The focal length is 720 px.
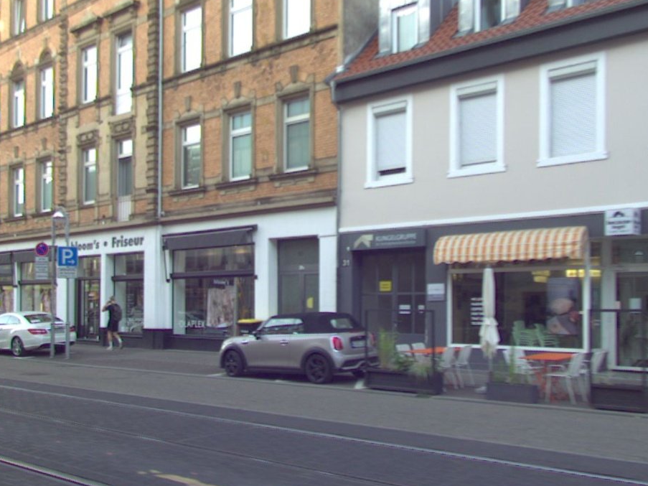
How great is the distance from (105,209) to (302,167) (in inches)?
360

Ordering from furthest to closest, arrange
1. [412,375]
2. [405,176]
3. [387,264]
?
[387,264] > [405,176] > [412,375]

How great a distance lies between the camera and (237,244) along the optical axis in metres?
21.8

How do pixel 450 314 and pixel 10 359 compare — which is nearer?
pixel 450 314

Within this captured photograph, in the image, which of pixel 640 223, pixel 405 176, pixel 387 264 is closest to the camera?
pixel 640 223

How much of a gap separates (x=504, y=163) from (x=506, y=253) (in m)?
2.16

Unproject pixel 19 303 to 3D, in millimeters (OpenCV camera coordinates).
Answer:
(-13233, 2507, 30043)

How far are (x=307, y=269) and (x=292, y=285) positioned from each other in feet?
5.04

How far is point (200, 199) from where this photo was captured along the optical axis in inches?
910

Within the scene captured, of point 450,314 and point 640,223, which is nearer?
point 640,223

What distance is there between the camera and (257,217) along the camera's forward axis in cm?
2147

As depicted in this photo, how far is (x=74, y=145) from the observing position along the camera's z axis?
27.4 m

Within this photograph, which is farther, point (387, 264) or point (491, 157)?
point (387, 264)

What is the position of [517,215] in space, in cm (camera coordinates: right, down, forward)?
(432, -57, 1656)

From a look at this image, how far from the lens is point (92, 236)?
1035 inches

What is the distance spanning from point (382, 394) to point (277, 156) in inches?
387

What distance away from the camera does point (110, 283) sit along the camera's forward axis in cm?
2588

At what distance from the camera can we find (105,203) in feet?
85.2

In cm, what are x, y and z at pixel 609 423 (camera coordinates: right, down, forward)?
(371, 231, 952)

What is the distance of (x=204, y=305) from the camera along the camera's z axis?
2873cm

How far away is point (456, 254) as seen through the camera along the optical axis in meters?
16.9

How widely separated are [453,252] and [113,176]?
46.3ft

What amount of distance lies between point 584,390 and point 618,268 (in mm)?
4849
